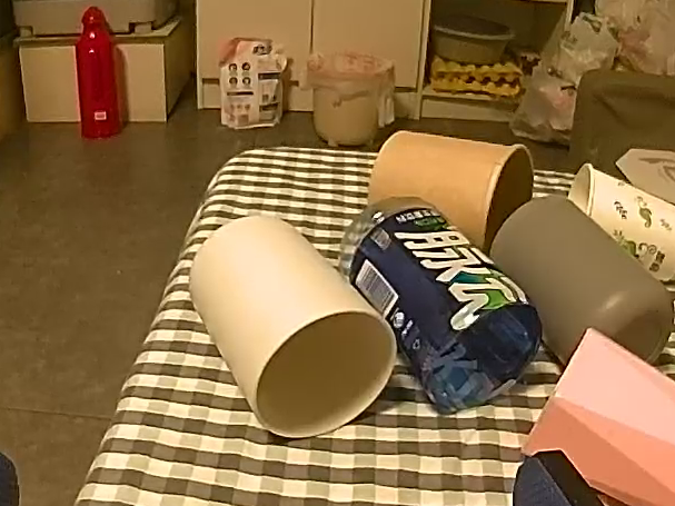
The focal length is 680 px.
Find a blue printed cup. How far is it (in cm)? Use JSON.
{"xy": [445, 305], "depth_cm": 30.3}
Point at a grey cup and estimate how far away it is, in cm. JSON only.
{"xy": [584, 277], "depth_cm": 32.8}
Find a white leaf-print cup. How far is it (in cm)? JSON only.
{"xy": [628, 221], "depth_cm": 40.3}
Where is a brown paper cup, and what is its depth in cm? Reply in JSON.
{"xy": [450, 182], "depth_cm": 40.2}
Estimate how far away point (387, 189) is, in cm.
43.4
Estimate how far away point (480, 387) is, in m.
0.319
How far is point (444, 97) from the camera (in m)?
2.074
